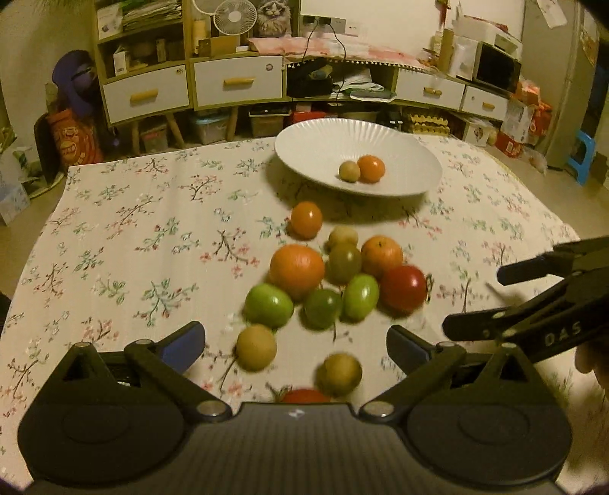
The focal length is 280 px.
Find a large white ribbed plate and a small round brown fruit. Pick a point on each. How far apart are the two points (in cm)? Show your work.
Large white ribbed plate: at (314, 148), depth ≈ 35.6 cm
Small round brown fruit: at (257, 346), depth ≈ 16.9 cm
Difference in the image plane ≈ 20.7 cm
Depth difference = 35.6 - 16.9 = 18.7 cm
Total distance = sqrt(difference in the image plane^2 + depth difference^2) = sqrt(20.7^2 + 18.7^2) = 27.9 cm
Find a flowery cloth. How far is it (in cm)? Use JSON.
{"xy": [147, 246], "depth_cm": 24.8}
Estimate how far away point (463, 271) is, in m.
0.237
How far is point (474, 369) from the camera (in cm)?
7.7
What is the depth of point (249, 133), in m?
1.201
